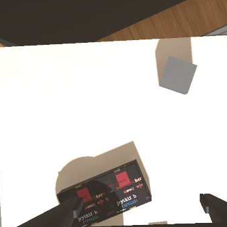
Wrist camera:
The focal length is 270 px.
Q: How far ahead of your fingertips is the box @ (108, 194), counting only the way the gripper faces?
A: ~0.174 m
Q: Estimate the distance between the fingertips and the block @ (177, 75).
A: ~0.187 m
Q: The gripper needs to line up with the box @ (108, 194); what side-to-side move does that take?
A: 0.040 m left
